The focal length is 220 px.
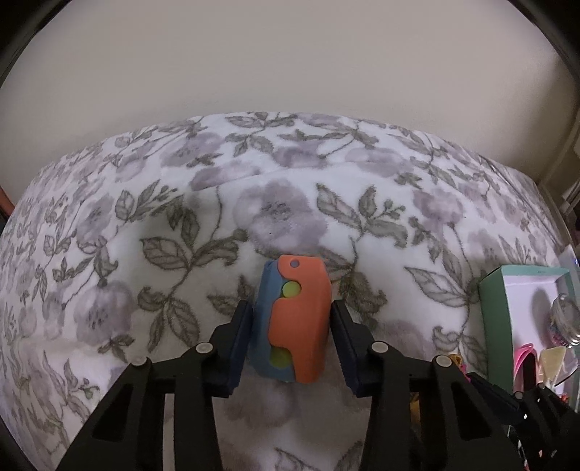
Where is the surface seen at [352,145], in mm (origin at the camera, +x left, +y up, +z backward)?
(-70, 115, -220)

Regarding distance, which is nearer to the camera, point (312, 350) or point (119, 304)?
point (312, 350)

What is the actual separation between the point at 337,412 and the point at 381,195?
0.564 ft

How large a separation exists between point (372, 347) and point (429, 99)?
1.105ft

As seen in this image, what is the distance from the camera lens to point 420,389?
0.062 m

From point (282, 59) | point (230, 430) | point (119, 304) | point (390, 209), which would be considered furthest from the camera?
point (282, 59)

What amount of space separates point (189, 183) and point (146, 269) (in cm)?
9.2

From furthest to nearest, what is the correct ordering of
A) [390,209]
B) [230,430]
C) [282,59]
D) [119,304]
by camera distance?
[282,59]
[390,209]
[119,304]
[230,430]

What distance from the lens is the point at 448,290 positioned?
0.451 feet

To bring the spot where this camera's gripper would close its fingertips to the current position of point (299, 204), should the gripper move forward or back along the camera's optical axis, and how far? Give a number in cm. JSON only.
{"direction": "forward", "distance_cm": 4.1}

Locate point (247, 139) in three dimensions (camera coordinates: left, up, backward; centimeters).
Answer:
(4.7, 12.3, -22.5)

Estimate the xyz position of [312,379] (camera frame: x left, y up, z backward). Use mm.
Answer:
(-12, -68, -102)

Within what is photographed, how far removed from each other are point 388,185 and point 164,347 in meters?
0.224

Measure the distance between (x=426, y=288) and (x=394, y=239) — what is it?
45mm

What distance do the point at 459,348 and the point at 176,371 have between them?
0.574 feet

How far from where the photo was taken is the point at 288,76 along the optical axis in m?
0.226

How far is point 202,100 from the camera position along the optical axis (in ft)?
0.825

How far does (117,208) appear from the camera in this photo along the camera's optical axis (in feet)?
0.587

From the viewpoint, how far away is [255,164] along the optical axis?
0.661 ft

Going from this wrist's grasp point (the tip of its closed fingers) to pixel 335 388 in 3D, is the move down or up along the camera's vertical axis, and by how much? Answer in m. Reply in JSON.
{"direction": "down", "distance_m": 0.046}

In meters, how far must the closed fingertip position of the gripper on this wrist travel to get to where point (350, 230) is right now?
0.074

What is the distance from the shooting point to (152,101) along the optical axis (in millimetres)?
244

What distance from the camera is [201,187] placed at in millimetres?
187

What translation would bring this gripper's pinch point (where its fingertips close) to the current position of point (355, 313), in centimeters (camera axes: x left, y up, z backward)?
(-4.2, -0.6, -0.1)

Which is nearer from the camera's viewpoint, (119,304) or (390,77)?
(119,304)

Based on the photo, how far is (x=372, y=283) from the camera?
0.142 m

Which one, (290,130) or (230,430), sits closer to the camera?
(230,430)
